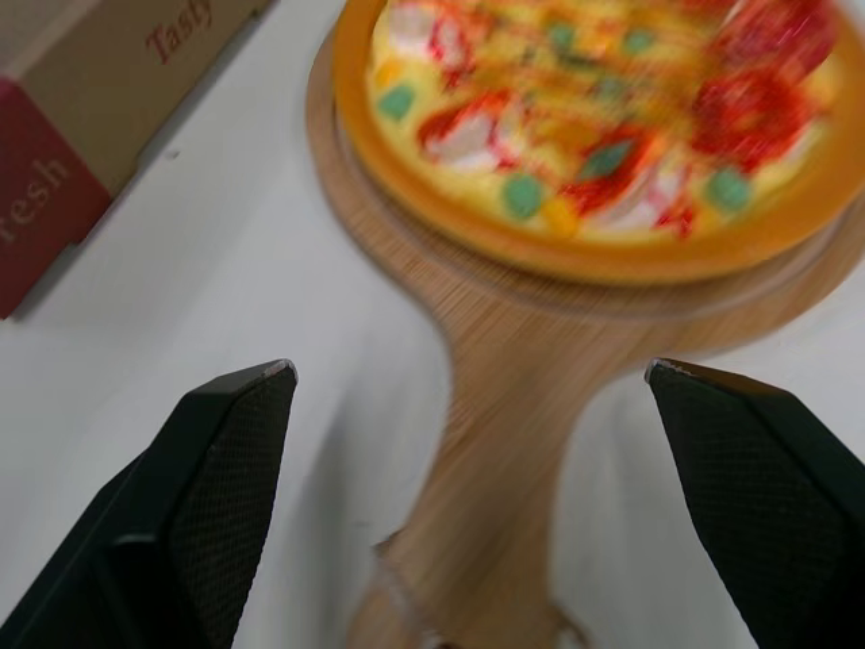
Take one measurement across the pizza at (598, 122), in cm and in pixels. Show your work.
Actual size ≈ 13.1 cm
Edges: (376, 122), (830, 122)
Size in the image = 830 - 376 = 454 px
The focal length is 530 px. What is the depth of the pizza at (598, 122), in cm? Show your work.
Distance from the camera = focal length × actual size / size in the image = 530 × 13.1 / 454 = 15.3 cm
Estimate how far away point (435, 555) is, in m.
0.123
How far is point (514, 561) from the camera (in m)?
0.122
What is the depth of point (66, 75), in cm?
14.3
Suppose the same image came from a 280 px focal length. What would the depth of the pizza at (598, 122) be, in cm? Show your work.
Distance from the camera = focal length × actual size / size in the image = 280 × 13.1 / 454 = 8.1 cm
